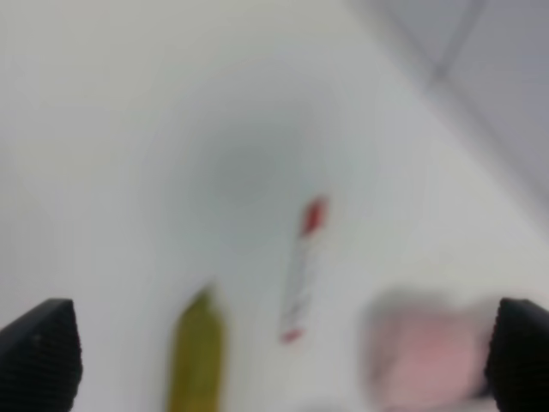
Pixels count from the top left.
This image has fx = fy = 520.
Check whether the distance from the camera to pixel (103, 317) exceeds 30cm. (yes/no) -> yes
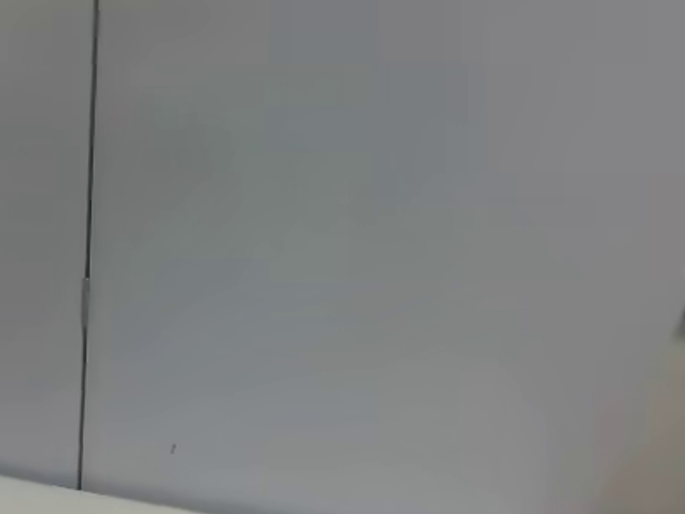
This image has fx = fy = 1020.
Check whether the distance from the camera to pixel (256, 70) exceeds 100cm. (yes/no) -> no
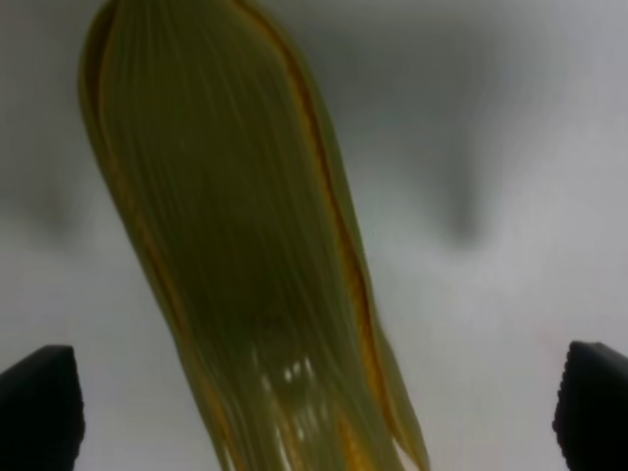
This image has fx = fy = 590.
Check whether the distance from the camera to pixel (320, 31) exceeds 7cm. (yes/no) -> yes
